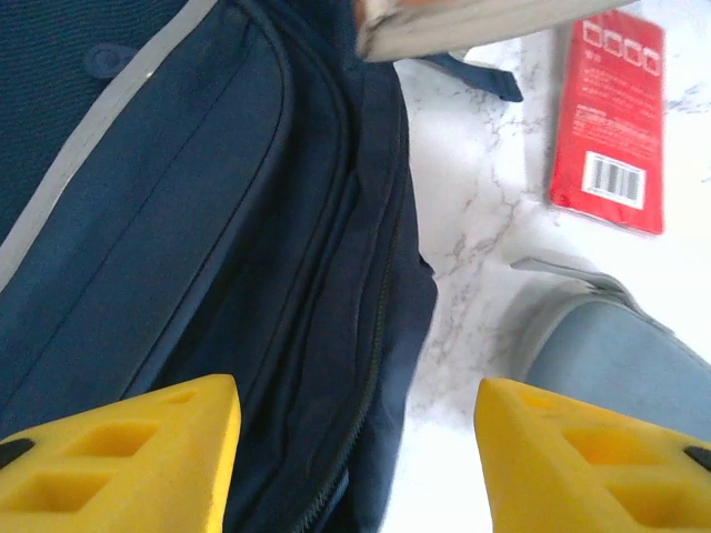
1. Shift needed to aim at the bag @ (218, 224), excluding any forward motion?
43 millimeters to the left; 18 millimeters up
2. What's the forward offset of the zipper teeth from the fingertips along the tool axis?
22 millimeters
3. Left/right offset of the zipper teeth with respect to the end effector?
4 millimeters to the right
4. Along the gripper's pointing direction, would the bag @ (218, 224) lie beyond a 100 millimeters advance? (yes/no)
no
